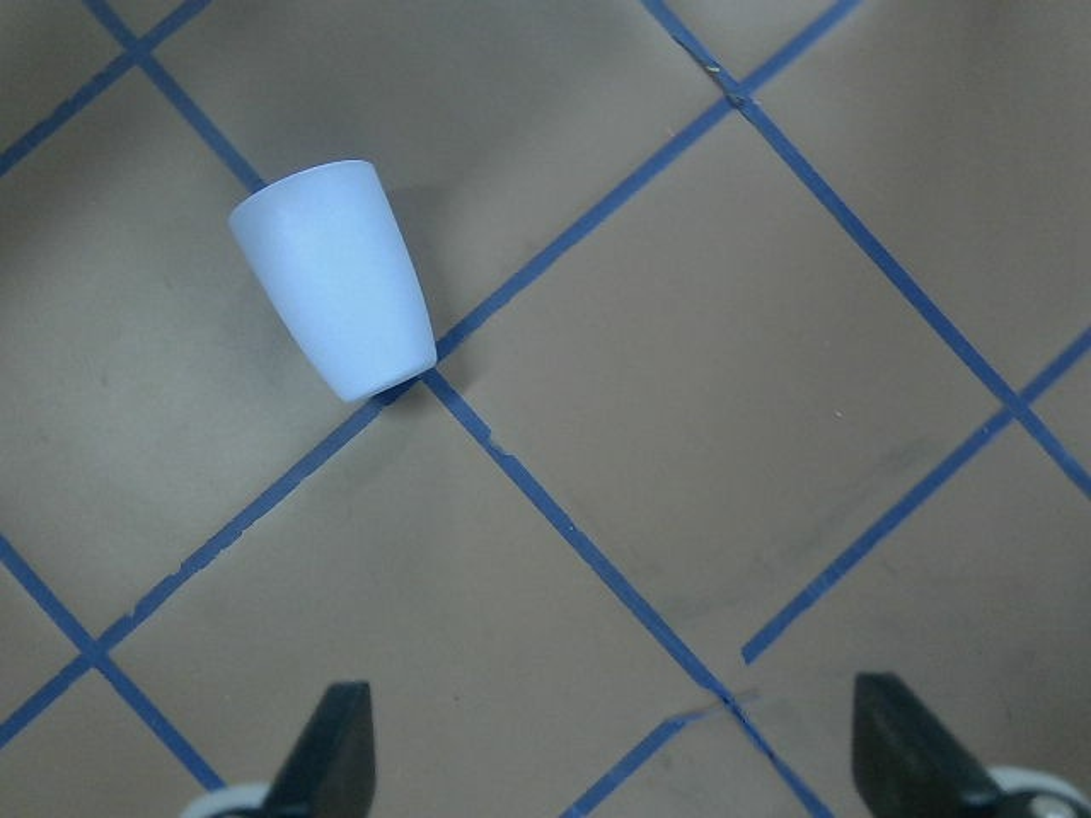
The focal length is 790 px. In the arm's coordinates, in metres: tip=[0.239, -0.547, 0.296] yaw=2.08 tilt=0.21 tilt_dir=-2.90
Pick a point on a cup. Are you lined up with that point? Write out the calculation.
Cup: at (319, 239)
Going straight down, the gripper lands at: (549, 562)
Error right in the image ≈ -0.108 m
Error up in the image ≈ 0.162 m
Image right, in the arm's axes = (cos(yaw), sin(yaw)) = (cos(2.08), sin(2.08)) = (-0.487, 0.873)
Image up, in the arm's axes = (-sin(yaw), cos(yaw)) = (-0.873, -0.487)
Move = error right · image right + error up · image up = -0.108 · (-0.487, 0.873) + 0.162 · (-0.873, -0.487) = (-0.089, -0.173) m
Target = tip + move = (0.239, -0.547) + (-0.089, -0.173) = (0.150, -0.720) m
Length of the move = √((-0.089)² + (-0.173)²) = 0.195 m
Lined up (within 0.02 m)? 0.195 ≥ 0.02, so no
